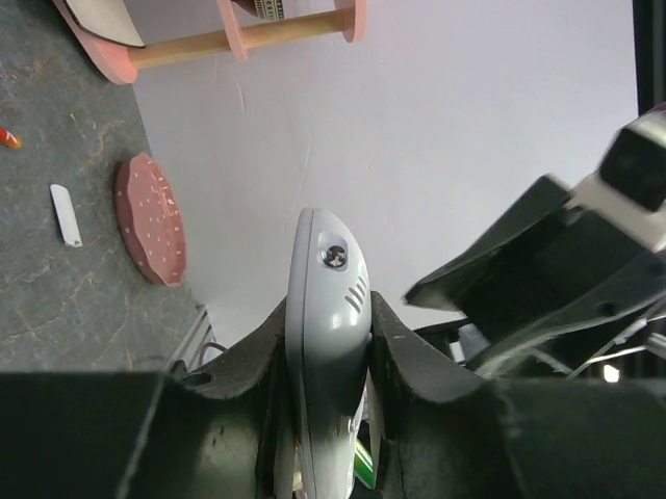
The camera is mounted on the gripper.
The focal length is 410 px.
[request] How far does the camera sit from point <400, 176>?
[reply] The depth is 78.4cm.
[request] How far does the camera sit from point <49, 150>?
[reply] The depth is 38.9cm.
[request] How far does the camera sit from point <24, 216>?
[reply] The depth is 33.4cm.
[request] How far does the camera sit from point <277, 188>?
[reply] The depth is 76.0cm.
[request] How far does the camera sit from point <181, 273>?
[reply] The depth is 63.0cm.
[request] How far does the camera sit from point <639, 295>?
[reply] The depth is 20.1cm.
